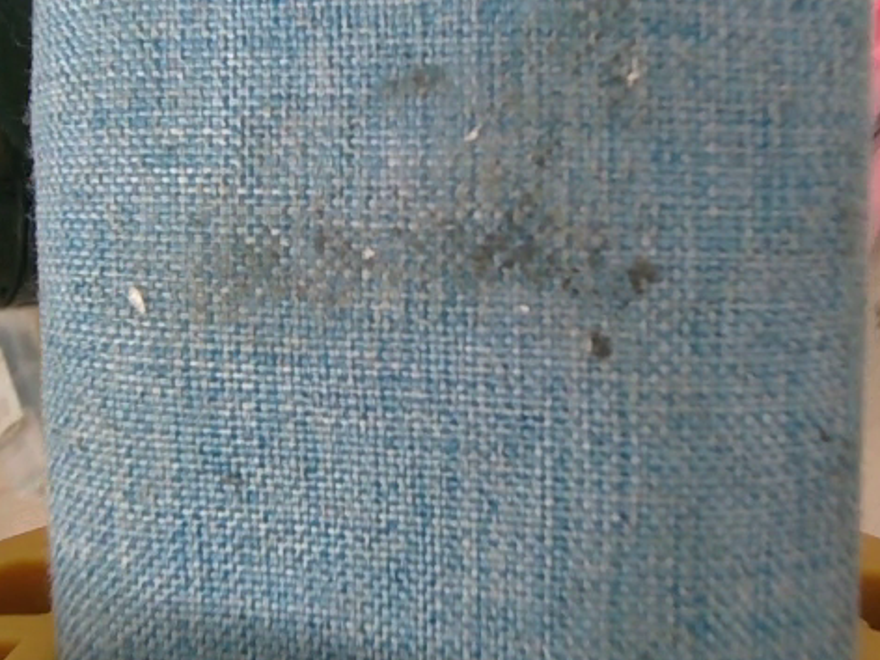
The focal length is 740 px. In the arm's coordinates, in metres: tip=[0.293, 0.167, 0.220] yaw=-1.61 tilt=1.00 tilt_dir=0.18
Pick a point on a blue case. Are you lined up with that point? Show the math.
Blue case: pixel (457, 269)
Going straight down, the gripper lands at: (457, 526)
Offset right in the image ≈ 0.019 m
Offset up in the image ≈ 0.009 m
Image right, in the arm's axes = (cos(yaw), sin(yaw)) = (cos(-1.61), sin(-1.61)) = (-0.039, -0.999)
Image up, in the arm's axes = (-sin(yaw), cos(yaw)) = (0.999, -0.039)
Move = offset right · image right + offset up · image up = 0.019 · (-0.039, -0.999) + 0.009 · (0.999, -0.039) = (0.008, -0.019) m
New position = tip + move = (0.293, 0.167) + (0.008, -0.019) = (0.301, 0.148) m
Length of the move = √(0.008² + (-0.019)²) = 0.021 m
Lined up (within 0.02 m)? 0.021 ≥ 0.02, so no
